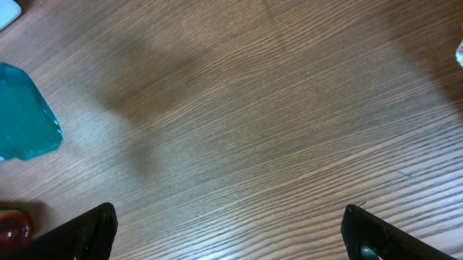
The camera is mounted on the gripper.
In the photo, the green-lidded jar @ [31, 137] is found to the left of the gripper.
For the fingertips to be even with the green-lidded jar @ [31, 137], the arm must advance 0.064 meters.
According to the wrist camera, the green-lidded jar @ [31, 137] sits relative to the claw's center line at 0.003 meters up.
